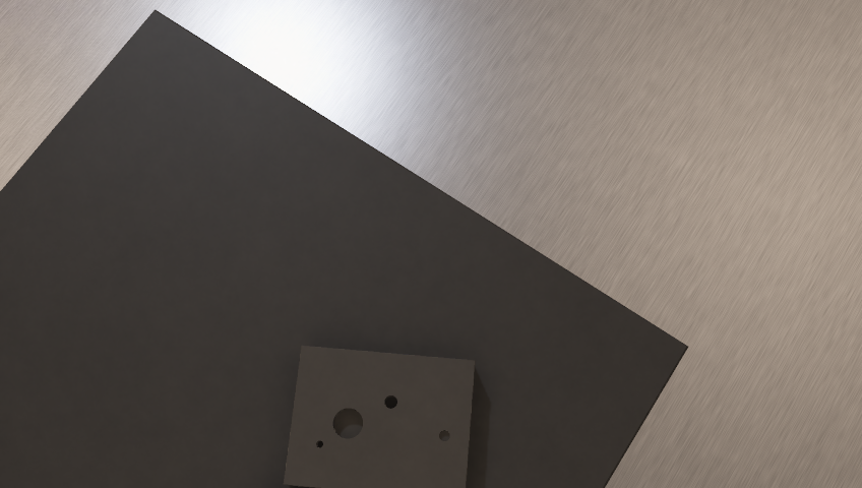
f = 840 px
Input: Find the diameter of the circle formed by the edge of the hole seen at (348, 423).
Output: 1 inch
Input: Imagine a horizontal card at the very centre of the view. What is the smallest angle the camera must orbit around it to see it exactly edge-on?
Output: 74°
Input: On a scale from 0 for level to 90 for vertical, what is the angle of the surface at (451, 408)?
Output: 0°
